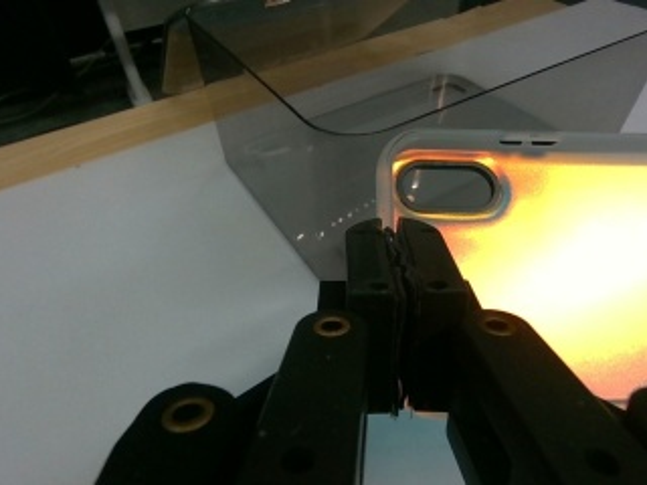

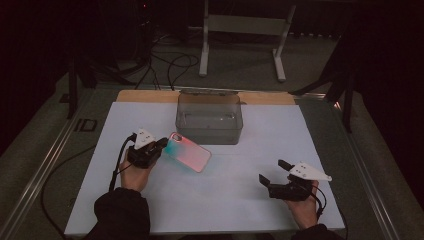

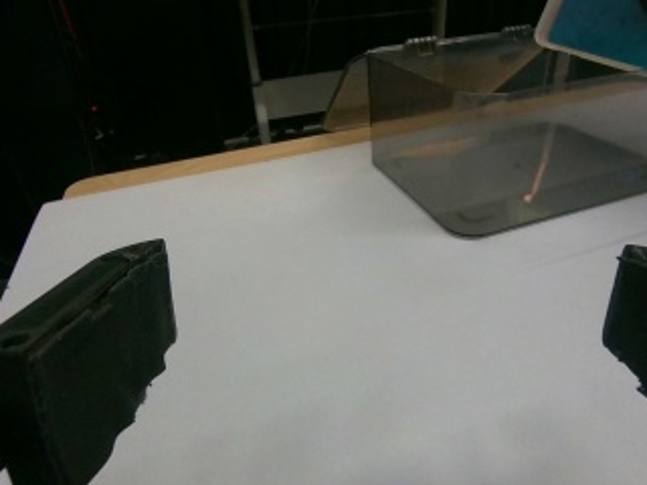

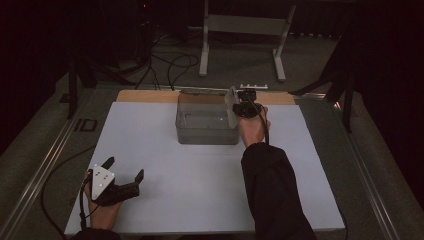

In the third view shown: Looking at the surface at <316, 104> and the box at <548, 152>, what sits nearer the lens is the box at <548, 152>.
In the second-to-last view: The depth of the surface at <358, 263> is 11 inches.
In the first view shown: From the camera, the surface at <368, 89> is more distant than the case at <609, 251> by 11 inches.
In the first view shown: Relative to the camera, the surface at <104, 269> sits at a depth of 10 inches.
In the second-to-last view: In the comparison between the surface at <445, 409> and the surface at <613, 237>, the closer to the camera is the surface at <445, 409>.
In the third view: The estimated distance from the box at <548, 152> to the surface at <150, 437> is 11 inches.
